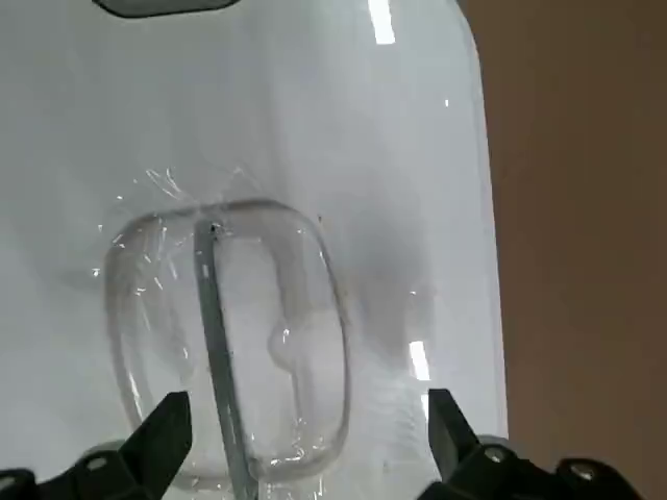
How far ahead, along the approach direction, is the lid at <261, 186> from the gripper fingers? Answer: 0.033 meters.
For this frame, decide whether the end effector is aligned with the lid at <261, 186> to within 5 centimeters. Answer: No.
